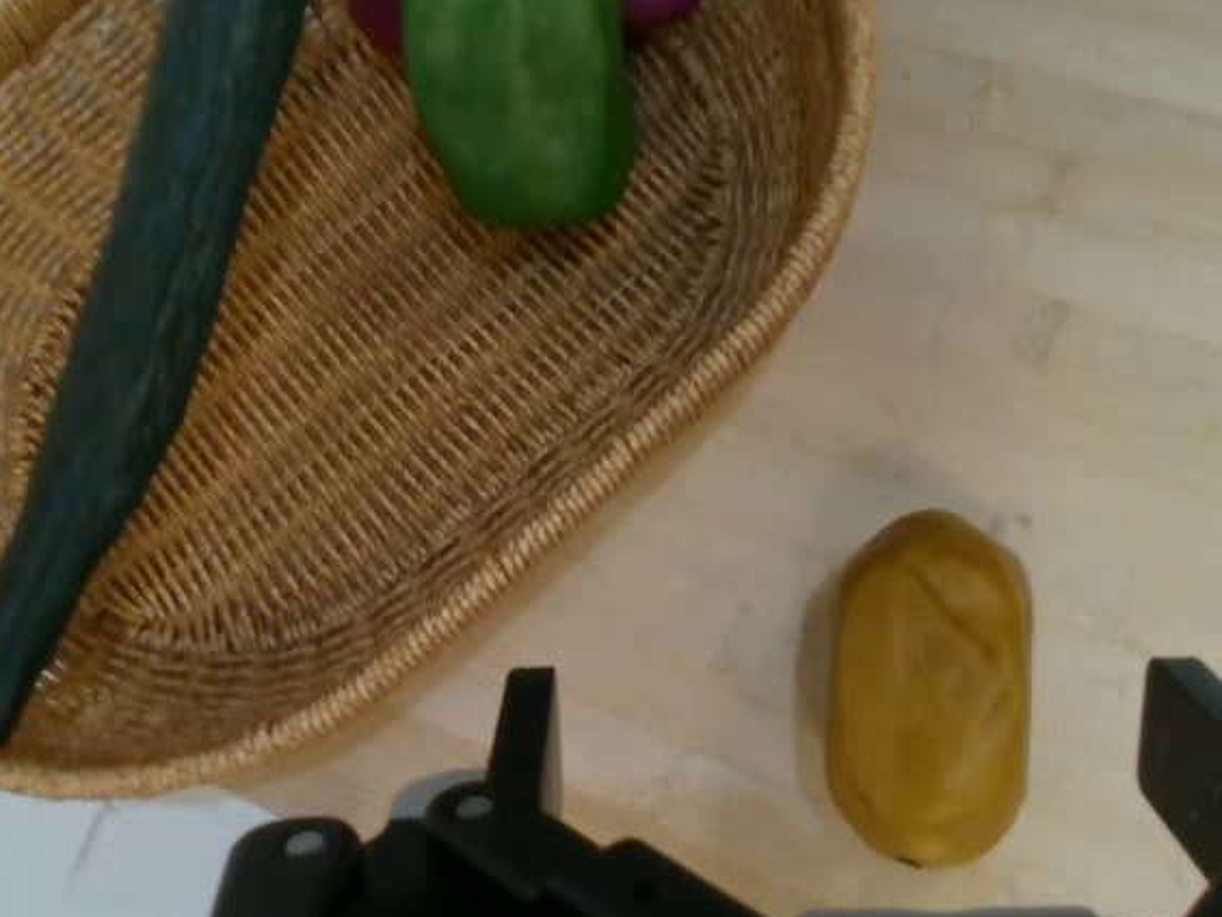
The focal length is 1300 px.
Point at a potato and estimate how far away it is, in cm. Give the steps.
Location: (931, 686)
Edges: (920, 866), (939, 512)
Size in pixels = √((939 − 920)² + (866 − 512)²) = 355 px
Physical size ≈ 9.1 cm
Depth = focal length × physical size ÷ size in pixels = 1300 × 9.1 ÷ 355 = 33.3 cm
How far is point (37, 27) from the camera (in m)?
0.429
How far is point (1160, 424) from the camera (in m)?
0.382
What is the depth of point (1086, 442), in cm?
38.5
